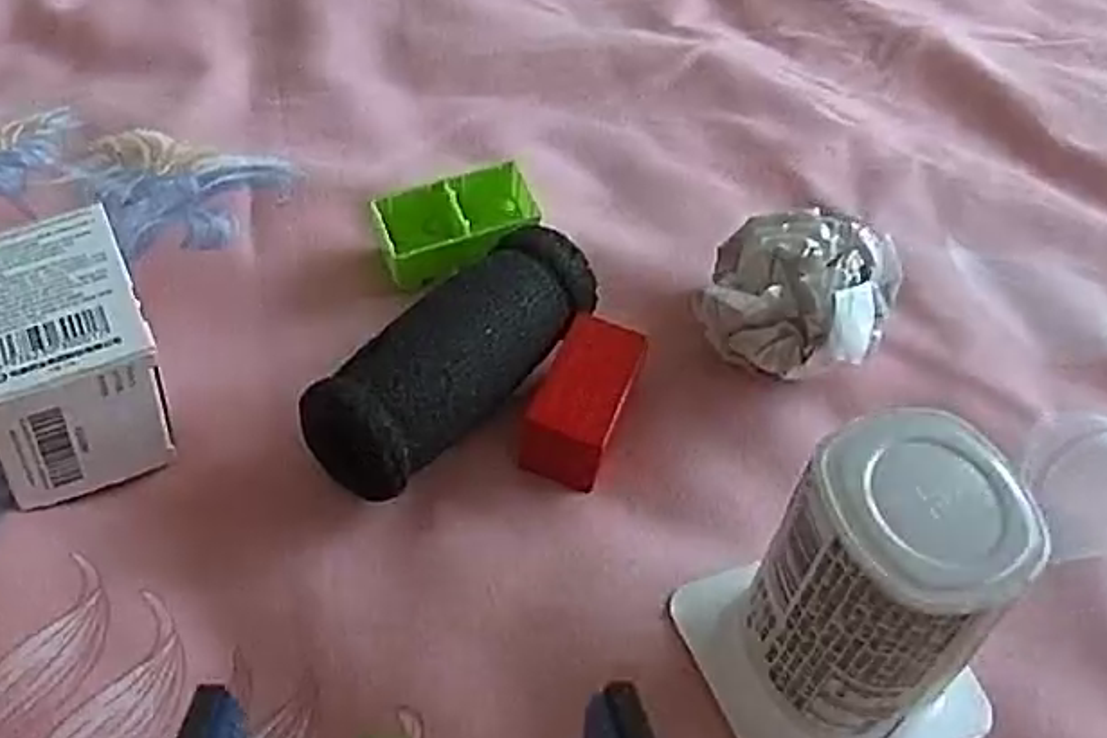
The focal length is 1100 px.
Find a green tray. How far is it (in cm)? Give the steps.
Location: (459, 220)
Edges: (379, 250), (533, 199)
Size in pixels = √((533 - 379)² + (250 - 199)²) = 162 px
Real size ≈ 4.6 cm
Distance from the camera = focal length × real size / size in pixels = 1100 × 4.6 / 162 = 31.2 cm
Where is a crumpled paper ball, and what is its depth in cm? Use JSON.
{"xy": [801, 292], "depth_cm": 26.7}
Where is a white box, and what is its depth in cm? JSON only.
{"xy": [63, 378], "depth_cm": 24.1}
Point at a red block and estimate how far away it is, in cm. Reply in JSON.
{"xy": [585, 427], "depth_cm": 26.3}
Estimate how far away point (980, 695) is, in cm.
22.9
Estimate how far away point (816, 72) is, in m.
0.384
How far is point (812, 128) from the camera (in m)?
0.357
